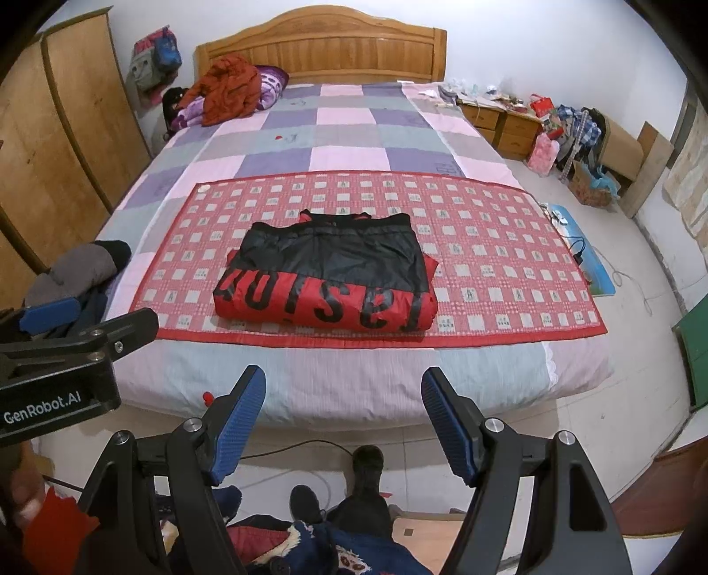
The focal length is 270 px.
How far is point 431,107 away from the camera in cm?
147.9

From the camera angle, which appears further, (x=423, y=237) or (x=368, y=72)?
(x=368, y=72)

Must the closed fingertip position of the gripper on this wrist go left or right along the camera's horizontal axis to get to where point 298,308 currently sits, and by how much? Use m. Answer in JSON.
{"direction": "left", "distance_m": 0.091}

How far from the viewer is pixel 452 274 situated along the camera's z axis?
68.4 centimetres

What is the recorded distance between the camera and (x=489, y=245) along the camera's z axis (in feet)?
2.45

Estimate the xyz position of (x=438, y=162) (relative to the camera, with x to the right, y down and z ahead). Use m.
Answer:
(0.388, -0.578, 1.018)

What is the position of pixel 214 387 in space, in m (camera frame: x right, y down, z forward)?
(-0.280, 0.188, 0.507)

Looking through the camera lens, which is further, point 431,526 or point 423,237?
point 423,237

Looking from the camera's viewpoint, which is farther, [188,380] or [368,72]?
[368,72]

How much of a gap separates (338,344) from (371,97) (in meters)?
1.80

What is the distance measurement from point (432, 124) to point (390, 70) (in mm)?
906

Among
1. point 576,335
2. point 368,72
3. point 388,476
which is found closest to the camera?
point 576,335

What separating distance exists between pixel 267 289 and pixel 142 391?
1.423ft

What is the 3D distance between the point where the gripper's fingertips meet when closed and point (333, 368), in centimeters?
42.3

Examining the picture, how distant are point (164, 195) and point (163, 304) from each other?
2.057 feet

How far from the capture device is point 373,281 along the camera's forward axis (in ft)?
1.80

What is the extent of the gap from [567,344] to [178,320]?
1.04 meters

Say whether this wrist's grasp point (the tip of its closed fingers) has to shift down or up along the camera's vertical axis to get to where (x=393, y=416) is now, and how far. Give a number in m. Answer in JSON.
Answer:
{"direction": "down", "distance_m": 0.202}

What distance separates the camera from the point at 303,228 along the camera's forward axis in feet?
2.15

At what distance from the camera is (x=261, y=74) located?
4.295ft

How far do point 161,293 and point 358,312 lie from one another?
563 mm

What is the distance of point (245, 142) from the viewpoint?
3.791ft

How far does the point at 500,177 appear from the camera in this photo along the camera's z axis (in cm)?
100.1

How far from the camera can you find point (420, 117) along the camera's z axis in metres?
1.34

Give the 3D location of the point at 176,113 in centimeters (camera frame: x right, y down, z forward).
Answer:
(-120.9, -130.9, 132.4)

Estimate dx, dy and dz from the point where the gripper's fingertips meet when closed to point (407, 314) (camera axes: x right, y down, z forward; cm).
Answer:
(11.5, -0.6, 39.2)

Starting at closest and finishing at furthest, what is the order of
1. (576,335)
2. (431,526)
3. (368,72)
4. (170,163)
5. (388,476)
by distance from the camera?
1. (431,526)
2. (576,335)
3. (388,476)
4. (170,163)
5. (368,72)
